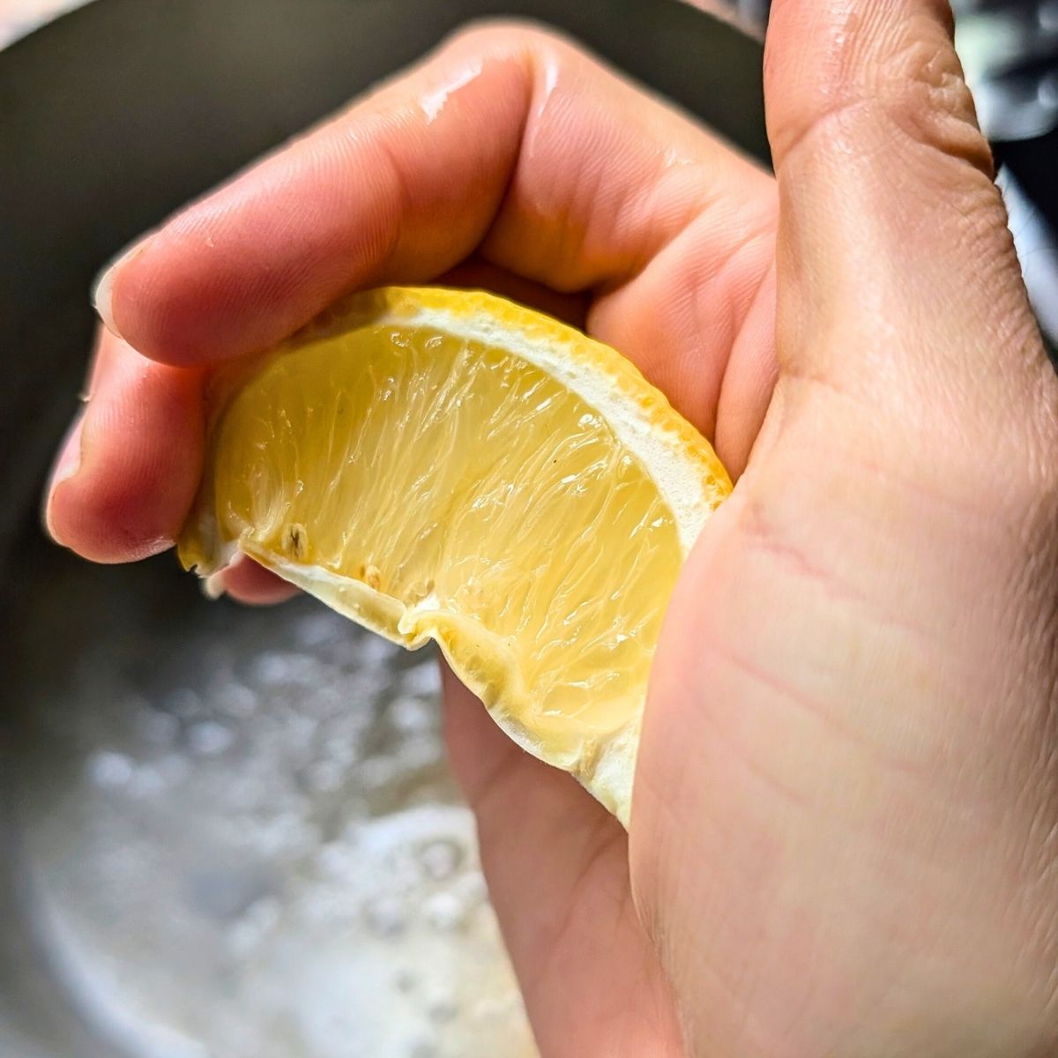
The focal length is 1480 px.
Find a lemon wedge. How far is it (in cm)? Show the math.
Position in the image: (470, 503)
Edge pixels: (254, 360), (660, 626)
Span in the image = √((660 − 254)² + (626 − 360)²) = 485 px
True span ≈ 4.8 cm
Distance = focal length × true span / span in the image = 1480 × 4.8 / 485 = 14.6 cm
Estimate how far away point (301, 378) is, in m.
0.152
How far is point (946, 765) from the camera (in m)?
0.122
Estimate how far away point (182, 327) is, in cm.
15.1
